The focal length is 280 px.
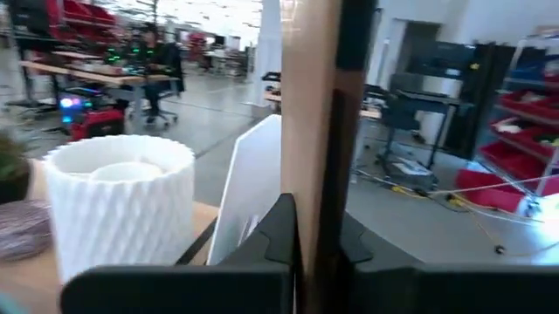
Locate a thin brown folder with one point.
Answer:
(305,113)

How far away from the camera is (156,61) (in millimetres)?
3454

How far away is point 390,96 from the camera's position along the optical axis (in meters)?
3.195

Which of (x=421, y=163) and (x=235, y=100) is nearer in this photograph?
(x=421, y=163)

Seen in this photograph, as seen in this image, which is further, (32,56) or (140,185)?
(32,56)

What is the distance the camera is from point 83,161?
0.849ft

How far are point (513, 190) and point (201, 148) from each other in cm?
338.8

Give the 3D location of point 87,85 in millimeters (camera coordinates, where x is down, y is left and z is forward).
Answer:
(-815, 2177, 3198)

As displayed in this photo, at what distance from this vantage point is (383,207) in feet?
8.753

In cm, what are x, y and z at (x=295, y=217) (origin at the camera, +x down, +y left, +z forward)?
(1.8, -0.5, 8.1)

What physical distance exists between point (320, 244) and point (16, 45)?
4.505 meters

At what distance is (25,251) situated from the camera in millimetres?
273

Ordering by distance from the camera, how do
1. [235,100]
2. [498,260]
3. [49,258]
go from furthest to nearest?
[235,100], [498,260], [49,258]

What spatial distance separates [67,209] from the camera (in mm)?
210

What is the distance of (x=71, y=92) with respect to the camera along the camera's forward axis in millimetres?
3069

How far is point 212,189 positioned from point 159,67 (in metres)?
1.897

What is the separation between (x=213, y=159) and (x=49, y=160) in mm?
2958

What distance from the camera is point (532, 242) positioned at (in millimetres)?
2427
